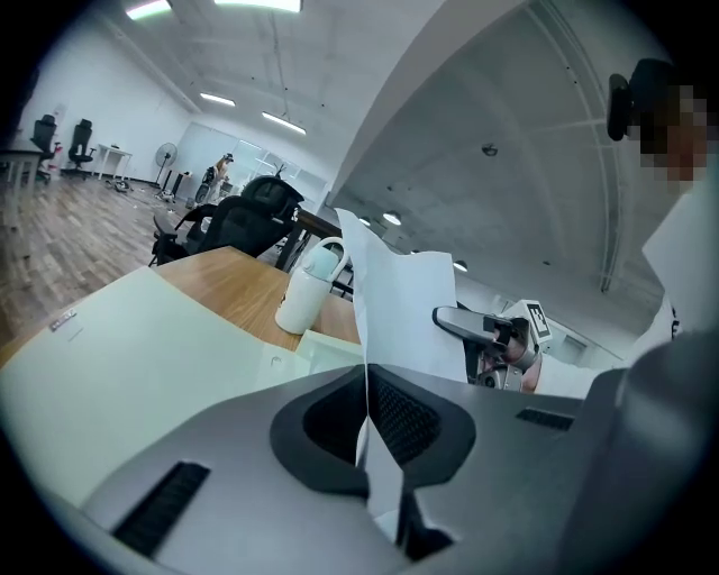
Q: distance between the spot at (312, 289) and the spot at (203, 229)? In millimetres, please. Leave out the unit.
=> 1221
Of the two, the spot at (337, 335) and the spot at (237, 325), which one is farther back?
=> spot at (337, 335)
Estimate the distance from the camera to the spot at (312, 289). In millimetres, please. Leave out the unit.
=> 315
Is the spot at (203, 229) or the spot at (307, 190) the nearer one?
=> spot at (203, 229)
